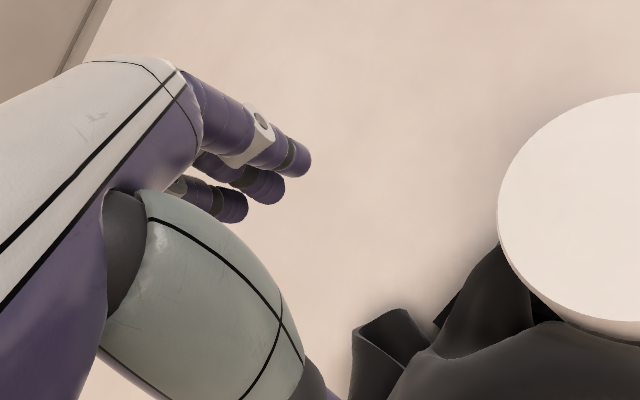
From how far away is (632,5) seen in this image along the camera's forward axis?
363mm

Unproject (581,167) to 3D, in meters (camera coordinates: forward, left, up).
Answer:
(0.254, -0.126, 0.016)

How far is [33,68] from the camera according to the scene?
106.1 centimetres

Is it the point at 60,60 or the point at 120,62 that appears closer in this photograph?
the point at 120,62

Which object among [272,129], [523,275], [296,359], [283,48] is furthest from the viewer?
[283,48]

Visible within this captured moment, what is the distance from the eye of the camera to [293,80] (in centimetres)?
54.8

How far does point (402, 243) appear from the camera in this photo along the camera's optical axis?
0.396 m

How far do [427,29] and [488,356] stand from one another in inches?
12.20

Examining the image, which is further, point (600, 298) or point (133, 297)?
point (600, 298)

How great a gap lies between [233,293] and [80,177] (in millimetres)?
29

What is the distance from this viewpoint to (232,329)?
8.5 centimetres

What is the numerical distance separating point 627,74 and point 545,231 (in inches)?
6.52

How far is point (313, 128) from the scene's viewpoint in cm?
50.2

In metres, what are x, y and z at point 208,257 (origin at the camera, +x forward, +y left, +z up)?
(0.084, 0.018, -0.009)

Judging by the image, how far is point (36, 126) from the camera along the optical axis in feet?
0.257

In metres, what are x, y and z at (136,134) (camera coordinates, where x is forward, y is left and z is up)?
(0.094, 0.033, 0.012)

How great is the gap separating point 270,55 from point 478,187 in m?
0.311

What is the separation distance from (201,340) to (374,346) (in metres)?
0.272

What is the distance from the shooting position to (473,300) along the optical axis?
1.008 feet

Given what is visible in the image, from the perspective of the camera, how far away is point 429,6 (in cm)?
47.6

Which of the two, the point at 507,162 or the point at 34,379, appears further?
the point at 507,162

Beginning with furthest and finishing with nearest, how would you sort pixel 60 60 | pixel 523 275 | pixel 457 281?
pixel 60 60 > pixel 457 281 > pixel 523 275

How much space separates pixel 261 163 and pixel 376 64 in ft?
1.105
